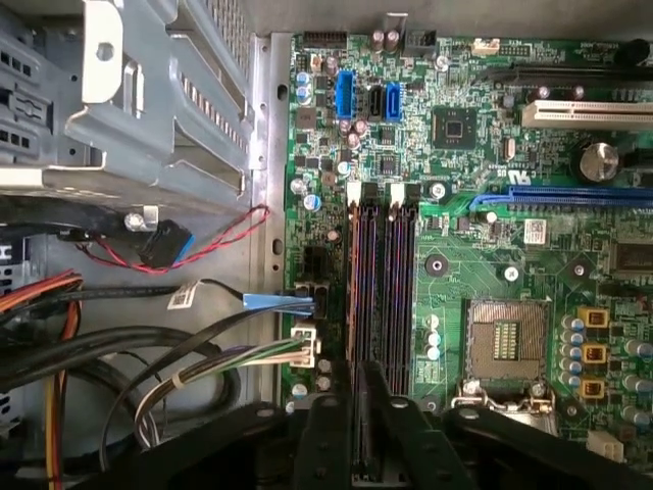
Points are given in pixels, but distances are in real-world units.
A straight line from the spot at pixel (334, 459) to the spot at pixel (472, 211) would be 16 centimetres long.
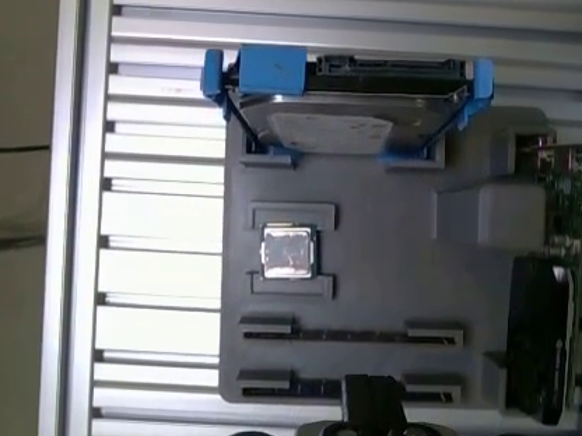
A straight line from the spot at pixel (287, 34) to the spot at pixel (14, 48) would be 107 centimetres long.
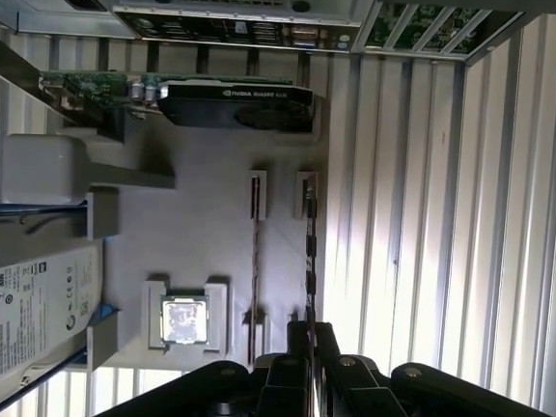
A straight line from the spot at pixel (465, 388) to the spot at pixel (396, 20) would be 21 centimetres long.
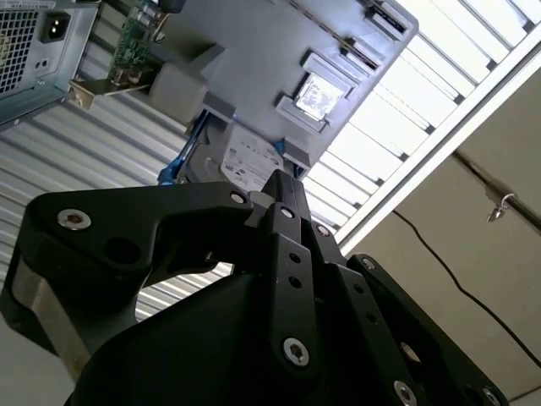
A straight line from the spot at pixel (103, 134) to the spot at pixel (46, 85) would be 7 centimetres long.
